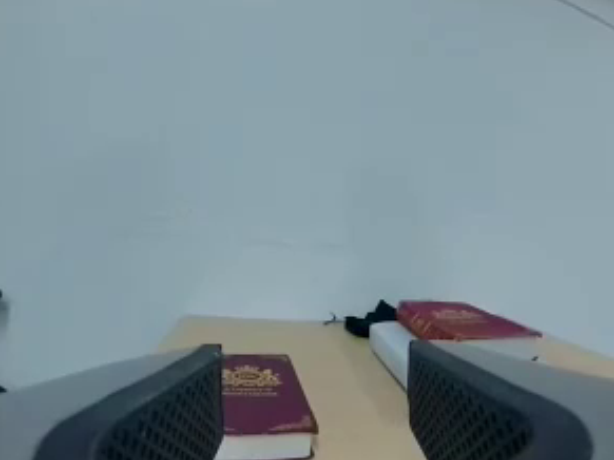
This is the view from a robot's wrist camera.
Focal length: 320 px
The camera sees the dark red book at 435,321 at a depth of 550 millimeters.
